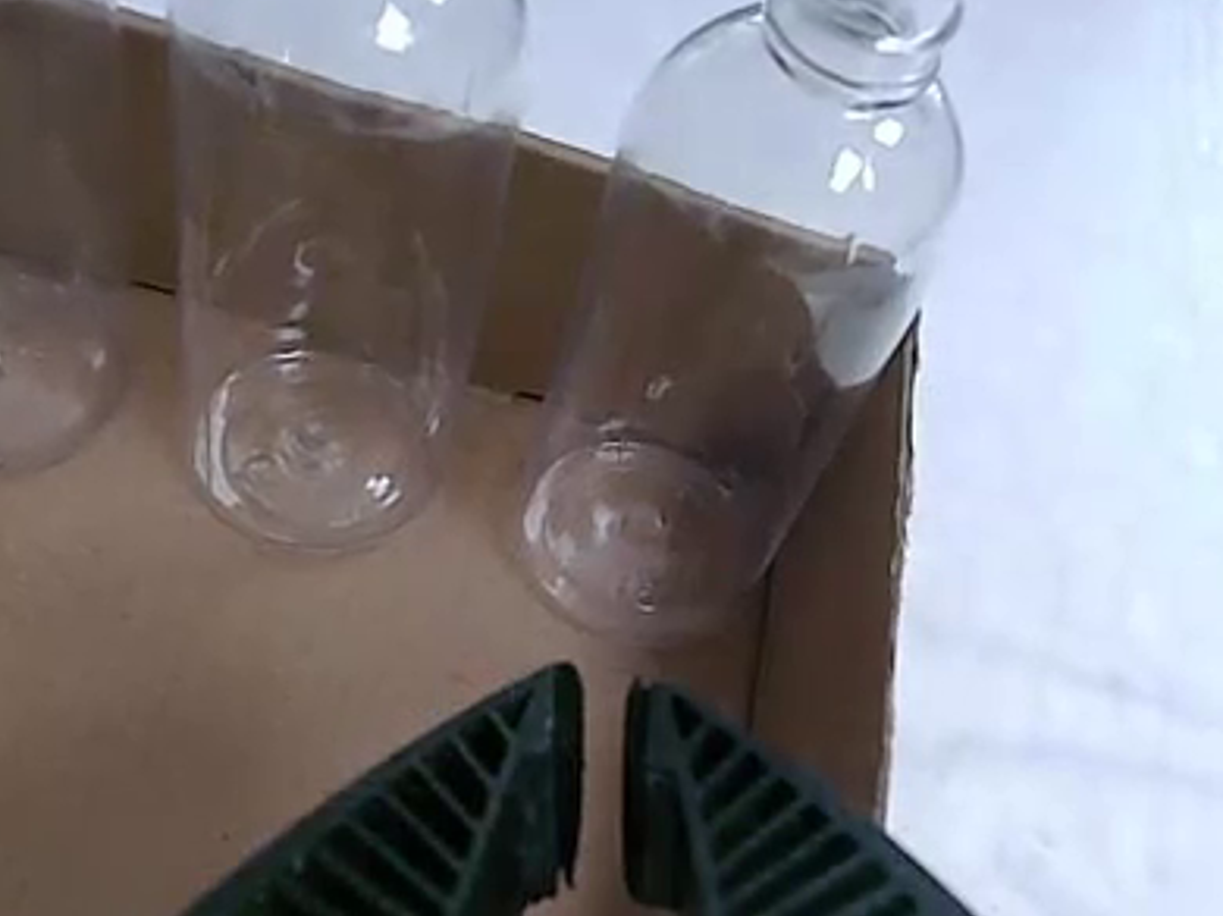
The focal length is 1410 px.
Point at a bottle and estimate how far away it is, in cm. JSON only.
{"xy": [782, 186], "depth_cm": 16.3}
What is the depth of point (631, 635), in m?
0.234
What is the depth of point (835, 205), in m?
0.163
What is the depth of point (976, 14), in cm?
40.1
